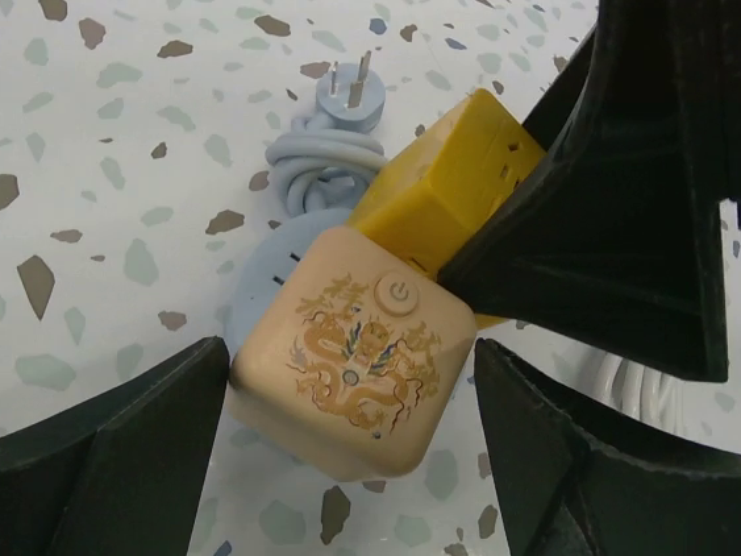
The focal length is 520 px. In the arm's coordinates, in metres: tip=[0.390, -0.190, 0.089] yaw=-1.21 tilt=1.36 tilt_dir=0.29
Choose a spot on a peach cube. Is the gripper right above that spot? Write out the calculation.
Peach cube: pixel (344, 353)
Going straight down, the gripper lands at: (349, 349)
Error right in the picture ≈ -0.004 m
Error up in the picture ≈ -0.006 m
Picture right, in the arm's axes = (cos(yaw), sin(yaw)) = (cos(-1.21), sin(-1.21)) = (0.353, -0.936)
Picture up, in the arm's axes = (-sin(yaw), cos(yaw)) = (0.936, 0.353)
Move = error right × picture right + error up × picture up = -0.004 × (0.353, -0.936) + (-0.006) × (0.936, 0.353) = (-0.007, 0.002) m
Target = tip + move = (0.390, -0.190) + (-0.007, 0.002) = (0.383, -0.188) m
Length of the move = √((-0.007)² + 0.002²) = 0.007 m
Lined up (within 0.02 m)? 0.007 < 0.02, so yes
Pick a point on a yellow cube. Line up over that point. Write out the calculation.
Yellow cube: pixel (456, 182)
Going straight down, the gripper lands at: (349, 349)
Error right in the picture ≈ 0.025 m
Error up in the picture ≈ 0.046 m
Picture right, in the arm's axes = (cos(yaw), sin(yaw)) = (cos(-1.21), sin(-1.21)) = (0.353, -0.936)
Picture up, in the arm's axes = (-sin(yaw), cos(yaw)) = (0.936, 0.353)
Move = error right × picture right + error up × picture up = 0.025 × (0.353, -0.936) + 0.046 × (0.936, 0.353) = (0.052, -0.007) m
Target = tip + move = (0.390, -0.190) + (0.052, -0.007) = (0.442, -0.197) m
Length of the move = √(0.052² + (-0.007)²) = 0.052 m
Lined up already (within 0.02 m)? 0.052 ≥ 0.02, so no
